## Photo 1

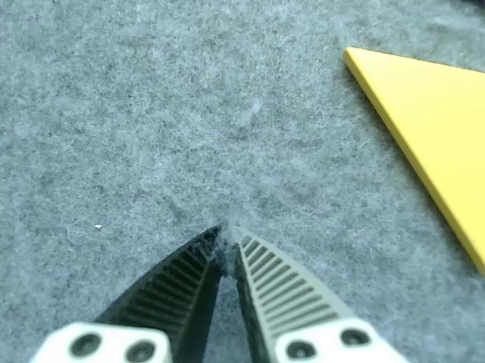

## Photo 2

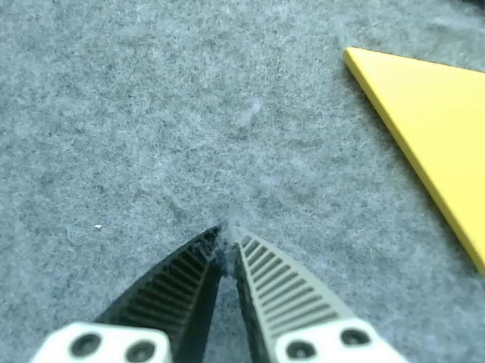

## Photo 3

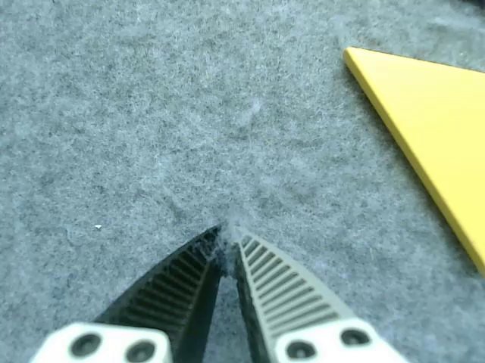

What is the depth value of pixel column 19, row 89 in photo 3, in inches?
6.5 inches
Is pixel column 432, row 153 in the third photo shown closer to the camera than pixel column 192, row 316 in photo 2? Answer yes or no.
no
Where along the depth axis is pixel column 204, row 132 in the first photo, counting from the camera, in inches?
5.7 inches
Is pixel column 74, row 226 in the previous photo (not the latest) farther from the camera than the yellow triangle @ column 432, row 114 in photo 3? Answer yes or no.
yes
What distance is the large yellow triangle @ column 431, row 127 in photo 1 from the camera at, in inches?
4.7 inches
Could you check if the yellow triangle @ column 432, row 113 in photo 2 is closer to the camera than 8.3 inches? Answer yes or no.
yes
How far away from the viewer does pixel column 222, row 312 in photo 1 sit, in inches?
5.2 inches
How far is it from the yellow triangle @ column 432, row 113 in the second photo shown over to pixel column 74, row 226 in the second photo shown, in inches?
6.0 inches
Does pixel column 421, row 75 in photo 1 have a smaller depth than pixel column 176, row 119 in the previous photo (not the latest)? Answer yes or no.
yes
